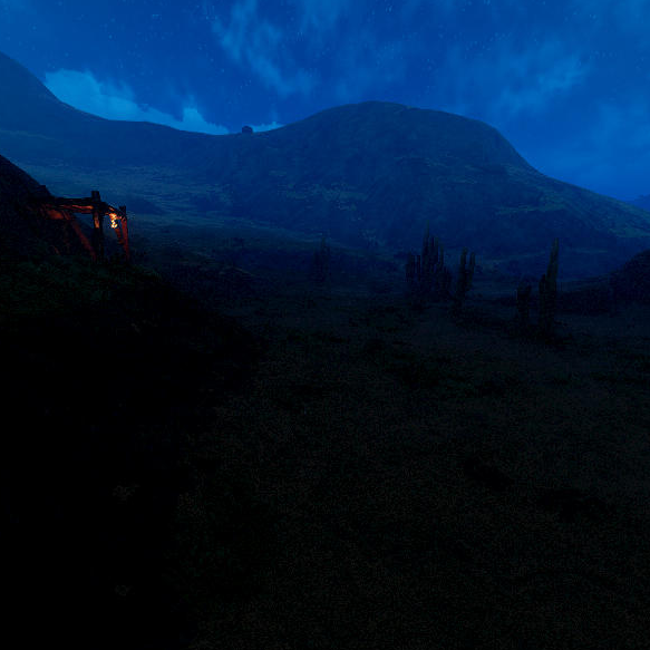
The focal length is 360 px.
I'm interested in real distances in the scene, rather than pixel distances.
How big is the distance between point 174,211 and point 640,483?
7668cm

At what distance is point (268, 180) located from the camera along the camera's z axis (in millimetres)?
79274

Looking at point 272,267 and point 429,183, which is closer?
point 272,267

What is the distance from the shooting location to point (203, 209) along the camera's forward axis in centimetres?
7411

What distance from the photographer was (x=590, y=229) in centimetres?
5202

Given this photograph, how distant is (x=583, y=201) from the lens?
6764 cm

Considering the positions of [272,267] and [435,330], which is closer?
[435,330]

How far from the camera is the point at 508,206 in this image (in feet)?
194

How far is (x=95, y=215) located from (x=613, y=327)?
890 inches

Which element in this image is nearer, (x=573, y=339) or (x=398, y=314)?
(x=573, y=339)

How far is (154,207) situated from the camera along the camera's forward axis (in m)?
59.7

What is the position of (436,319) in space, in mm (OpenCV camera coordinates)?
(5633, -279, 18296)

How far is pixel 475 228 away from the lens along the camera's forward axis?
5525 centimetres

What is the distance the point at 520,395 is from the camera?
8.80 m

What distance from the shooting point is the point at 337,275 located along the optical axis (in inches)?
1490

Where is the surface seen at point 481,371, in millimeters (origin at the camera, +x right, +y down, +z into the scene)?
(4482, 1351, 10424)

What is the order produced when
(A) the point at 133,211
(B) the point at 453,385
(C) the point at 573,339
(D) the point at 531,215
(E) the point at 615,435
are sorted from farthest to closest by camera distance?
(A) the point at 133,211
(D) the point at 531,215
(C) the point at 573,339
(B) the point at 453,385
(E) the point at 615,435

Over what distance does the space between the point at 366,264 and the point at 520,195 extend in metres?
37.4

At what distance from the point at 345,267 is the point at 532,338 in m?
27.3

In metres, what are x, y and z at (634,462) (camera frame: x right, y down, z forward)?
(5.11, 2.27, 6.06)

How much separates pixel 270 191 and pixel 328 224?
795 inches

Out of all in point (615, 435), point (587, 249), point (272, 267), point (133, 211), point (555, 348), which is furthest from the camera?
point (133, 211)

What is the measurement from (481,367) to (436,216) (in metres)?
53.6
